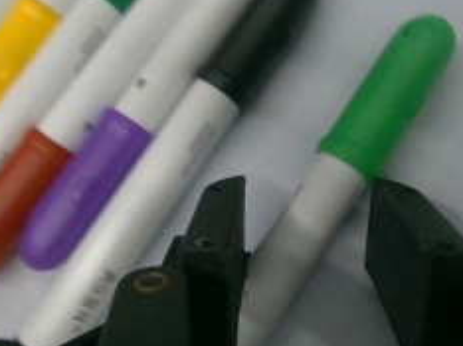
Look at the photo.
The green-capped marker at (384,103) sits 0.109m from the camera.
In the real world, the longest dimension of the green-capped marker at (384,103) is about 0.046m.
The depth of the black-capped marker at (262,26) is 0.117m.
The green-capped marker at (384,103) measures 0.016m across.
